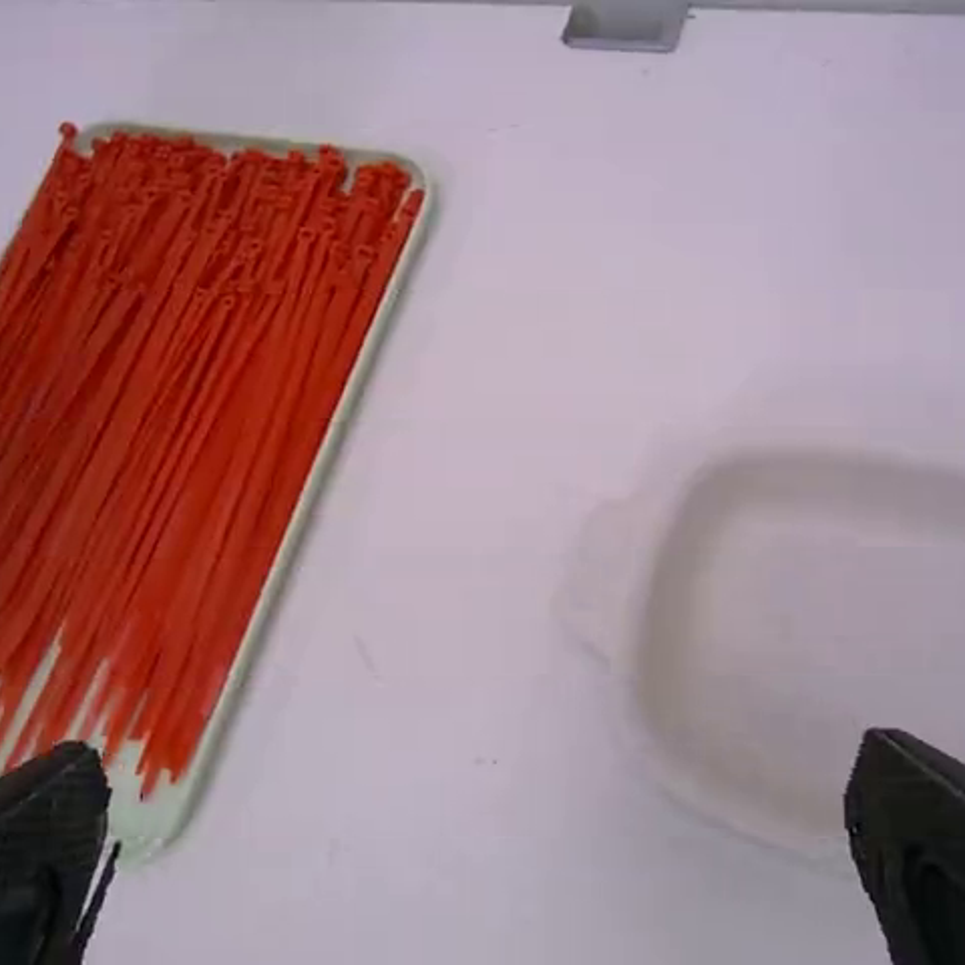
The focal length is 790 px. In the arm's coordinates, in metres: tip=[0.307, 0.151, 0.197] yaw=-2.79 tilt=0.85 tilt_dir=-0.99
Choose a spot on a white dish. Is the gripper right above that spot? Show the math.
White dish: at (875, 626)
Going straight down, the gripper lands at: (629, 788)
Error right in the picture ~ 0.097 m
Error up in the picture ~ 0.057 m
Picture right, in the arm's axes = (cos(yaw), sin(yaw)) = (cos(-2.79), sin(-2.79)) = (-0.939, -0.344)
Picture up, in the arm's axes = (-sin(yaw), cos(yaw)) = (0.344, -0.939)
Move = error right * picture right + error up * picture up = 0.097 * (-0.939, -0.344) + 0.057 * (0.344, -0.939) = (-0.071, -0.087) m
Goal = tip + move = (0.307, 0.151) + (-0.071, -0.087) = (0.236, 0.064) m
Length of the move = sqrt((-0.071)**2 + (-0.087)**2) = 0.112 m
Lined up (within 0.02 m)? 0.112 >= 0.02, so no
